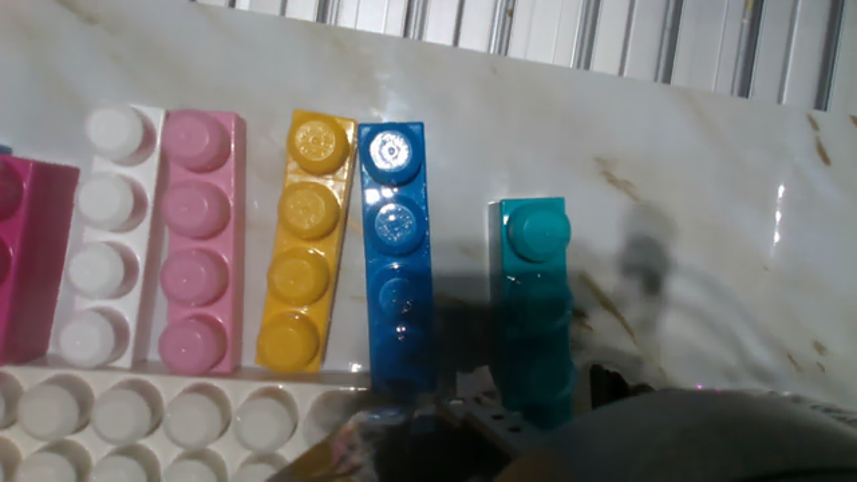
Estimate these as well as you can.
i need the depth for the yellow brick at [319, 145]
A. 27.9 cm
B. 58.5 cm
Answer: A. 27.9 cm
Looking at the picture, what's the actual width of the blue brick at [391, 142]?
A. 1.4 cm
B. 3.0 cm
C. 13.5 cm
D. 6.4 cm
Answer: B. 3.0 cm
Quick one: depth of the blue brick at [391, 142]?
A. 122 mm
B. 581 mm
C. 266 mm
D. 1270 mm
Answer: C. 266 mm
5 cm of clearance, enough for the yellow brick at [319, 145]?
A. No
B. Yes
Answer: B. Yes
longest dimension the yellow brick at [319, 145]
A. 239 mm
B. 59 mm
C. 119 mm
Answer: C. 119 mm
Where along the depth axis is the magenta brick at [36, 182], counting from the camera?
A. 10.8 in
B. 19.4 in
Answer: A. 10.8 in
